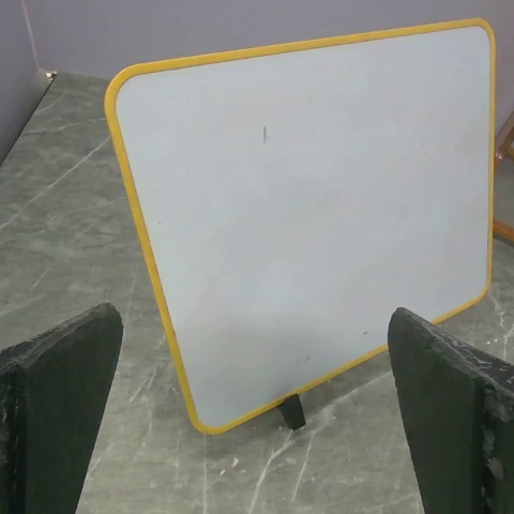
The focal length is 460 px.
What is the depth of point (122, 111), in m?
0.276
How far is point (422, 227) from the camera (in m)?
0.428
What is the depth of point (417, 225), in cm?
42.4
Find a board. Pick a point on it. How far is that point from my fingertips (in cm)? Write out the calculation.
Where the fingertips would meet: at (252, 314), depth ≈ 14.9 cm
Board: at (305, 149), depth ≈ 34.6 cm
Ahead = object depth − fingertip depth = 34.6 − 14.9 = 19.7 cm
Right of the fingertips ≈ 3.1 cm
Down from the fingertips ≈ -10.0 cm
Distance = √(ahead² + right² + down²) = √(19.7² + 3.1² + (-10.0)²) = 22.3 cm
